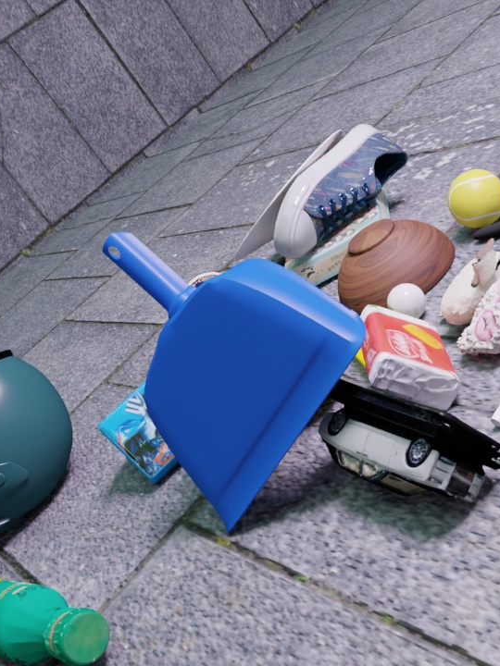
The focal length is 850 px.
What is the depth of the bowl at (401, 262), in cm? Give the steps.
Endpoints: (337, 287), (455, 247)
Physical span ≈ 14.1 cm
Span in pixels = √((455 − 337)² + (287 − 247)²) = 125 px
Depth = focal length × physical span ÷ span in pixels = 850 × 14.1 ÷ 125 = 95.9 cm
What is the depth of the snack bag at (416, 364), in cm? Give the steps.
Endpoints: (360, 349), (460, 382)
Physical span ≈ 9.4 cm
Span in pixels = √((460 − 360)² + (382 − 349)²) = 105 px
Depth = focal length × physical span ÷ span in pixels = 850 × 9.4 ÷ 105 = 76.1 cm
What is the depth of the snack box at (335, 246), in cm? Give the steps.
Endpoints: (285, 267), (386, 194)
Physical span ≈ 17.0 cm
Span in pixels = √((386 − 285)² + (267 − 194)²) = 125 px
Depth = focal length × physical span ÷ span in pixels = 850 × 17.0 ÷ 125 = 115.6 cm
